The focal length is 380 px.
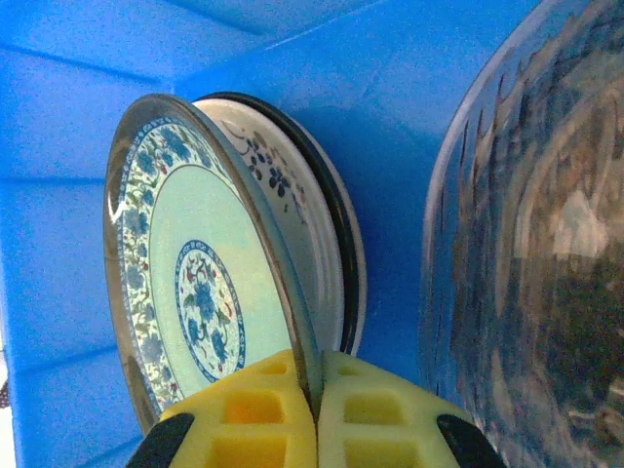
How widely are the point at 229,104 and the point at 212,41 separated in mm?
43

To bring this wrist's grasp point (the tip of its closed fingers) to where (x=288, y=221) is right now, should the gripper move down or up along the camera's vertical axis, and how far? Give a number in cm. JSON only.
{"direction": "up", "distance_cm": 3.8}

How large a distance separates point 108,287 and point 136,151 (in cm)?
7.6

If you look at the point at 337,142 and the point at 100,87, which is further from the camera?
the point at 100,87

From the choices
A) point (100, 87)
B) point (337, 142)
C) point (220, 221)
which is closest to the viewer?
point (220, 221)

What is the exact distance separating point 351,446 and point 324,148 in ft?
0.40

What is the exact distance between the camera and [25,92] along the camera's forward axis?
178mm

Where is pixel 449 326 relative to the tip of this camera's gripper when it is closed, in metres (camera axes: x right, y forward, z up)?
(0.045, 0.033, 0.003)

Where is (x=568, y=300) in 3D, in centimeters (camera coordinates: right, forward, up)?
(6.7, 9.8, -1.7)

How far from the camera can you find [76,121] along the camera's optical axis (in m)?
0.19

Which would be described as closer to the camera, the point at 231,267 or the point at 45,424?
the point at 231,267

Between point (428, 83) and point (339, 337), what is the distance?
0.09 m

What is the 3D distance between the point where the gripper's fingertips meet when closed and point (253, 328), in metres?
0.04

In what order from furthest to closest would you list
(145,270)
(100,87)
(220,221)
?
1. (100,87)
2. (145,270)
3. (220,221)

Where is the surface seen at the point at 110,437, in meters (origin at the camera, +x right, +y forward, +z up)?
(-0.111, 0.211, -0.113)

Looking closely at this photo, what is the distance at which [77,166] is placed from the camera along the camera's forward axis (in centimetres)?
19.6

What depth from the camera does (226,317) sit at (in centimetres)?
13.9

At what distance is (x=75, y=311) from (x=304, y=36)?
0.580 ft

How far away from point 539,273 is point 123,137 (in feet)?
0.47

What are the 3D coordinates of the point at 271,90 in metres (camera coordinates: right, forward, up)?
(-0.018, 0.174, 0.066)

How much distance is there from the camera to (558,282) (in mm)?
99

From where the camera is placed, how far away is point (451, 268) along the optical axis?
0.12m

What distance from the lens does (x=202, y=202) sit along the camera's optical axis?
133 millimetres

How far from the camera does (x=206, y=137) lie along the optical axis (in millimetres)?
90

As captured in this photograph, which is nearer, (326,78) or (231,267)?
(231,267)

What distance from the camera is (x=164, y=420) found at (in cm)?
6.2

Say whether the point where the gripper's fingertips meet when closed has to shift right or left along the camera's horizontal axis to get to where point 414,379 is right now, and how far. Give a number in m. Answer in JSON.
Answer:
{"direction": "right", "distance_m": 0.037}
